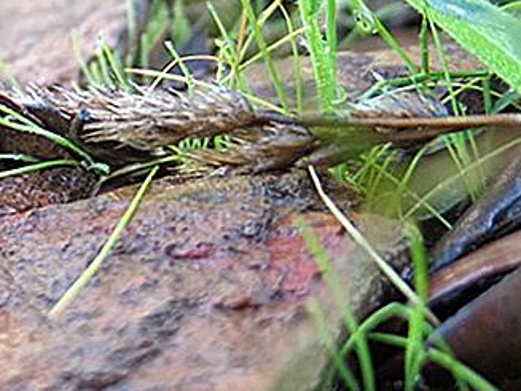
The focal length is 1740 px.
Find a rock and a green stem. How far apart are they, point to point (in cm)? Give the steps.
Rock: at (16, 29), depth ≈ 46.0 cm
Green stem: at (105, 248), depth ≈ 30.8 cm
Offset in the image plane ≈ 5.7 cm
Depth offset = 46.0 - 30.8 = 15.2 cm
Straight-line distance = √(offset in the image plane² + depth offset²) = √(5.7² + 15.2²) = 16.2 cm
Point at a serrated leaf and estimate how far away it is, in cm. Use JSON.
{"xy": [486, 39], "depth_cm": 32.2}
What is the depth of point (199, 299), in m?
0.297
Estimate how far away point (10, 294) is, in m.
0.309
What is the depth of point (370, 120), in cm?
31.0
